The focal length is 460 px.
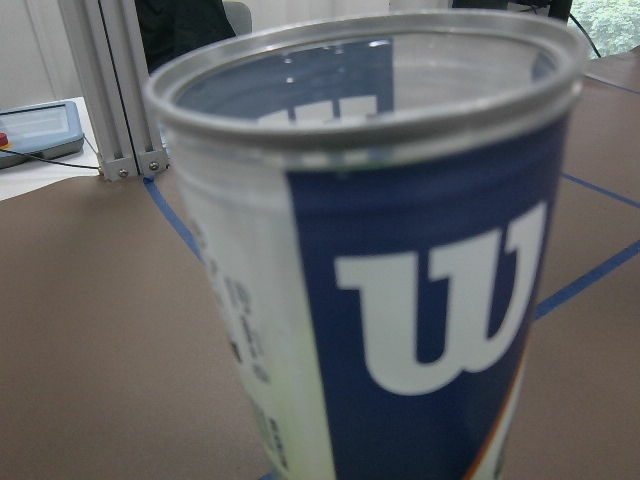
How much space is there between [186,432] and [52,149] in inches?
27.36

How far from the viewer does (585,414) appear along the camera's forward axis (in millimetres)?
268

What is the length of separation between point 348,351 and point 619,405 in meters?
0.23

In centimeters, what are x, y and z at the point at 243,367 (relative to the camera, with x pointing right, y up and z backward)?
(-2.5, -4.1, -15.3)

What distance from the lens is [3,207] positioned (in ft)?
1.50

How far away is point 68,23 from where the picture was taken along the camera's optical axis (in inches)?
16.22

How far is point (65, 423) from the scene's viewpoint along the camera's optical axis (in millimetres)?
261

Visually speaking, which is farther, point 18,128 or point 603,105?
point 18,128

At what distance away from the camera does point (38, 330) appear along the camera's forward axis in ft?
1.05

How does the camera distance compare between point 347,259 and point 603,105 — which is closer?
point 347,259

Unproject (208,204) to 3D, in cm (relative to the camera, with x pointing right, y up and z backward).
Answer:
(-3.2, 1.1, -13.3)

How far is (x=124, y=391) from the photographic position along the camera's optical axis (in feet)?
0.92

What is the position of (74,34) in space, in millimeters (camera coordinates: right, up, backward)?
(-222, 187, -417)

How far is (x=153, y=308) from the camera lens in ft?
1.11

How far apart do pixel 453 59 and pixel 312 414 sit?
151mm

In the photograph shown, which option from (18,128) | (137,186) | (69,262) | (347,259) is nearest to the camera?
(347,259)

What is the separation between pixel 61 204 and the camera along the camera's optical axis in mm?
459

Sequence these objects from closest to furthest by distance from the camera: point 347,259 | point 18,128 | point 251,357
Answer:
point 347,259
point 251,357
point 18,128

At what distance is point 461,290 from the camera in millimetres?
143

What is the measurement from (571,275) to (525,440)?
17.0cm

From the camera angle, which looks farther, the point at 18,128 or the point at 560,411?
the point at 18,128

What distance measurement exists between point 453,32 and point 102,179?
418 mm

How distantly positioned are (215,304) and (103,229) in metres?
0.15
